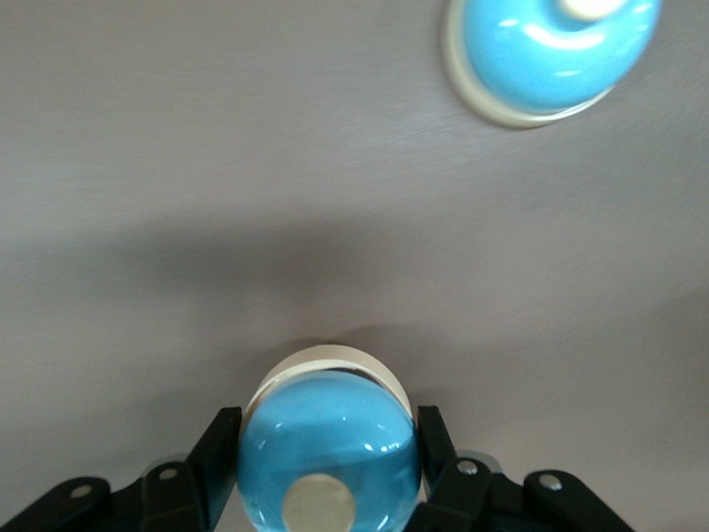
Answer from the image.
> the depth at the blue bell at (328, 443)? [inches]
4.5
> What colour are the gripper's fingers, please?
Black
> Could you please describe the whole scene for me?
Two glossy blue, rounded objects with cream rims and cream knobs are seen against a plain greyish surface. One is near the bottom between the black fingers of a gripper, and the other is partly cut off at the top right.
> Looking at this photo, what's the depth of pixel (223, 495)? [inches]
5.2
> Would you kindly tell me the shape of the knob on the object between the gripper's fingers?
Round
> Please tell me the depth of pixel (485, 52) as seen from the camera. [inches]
5.4
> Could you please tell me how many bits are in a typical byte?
Eight bits
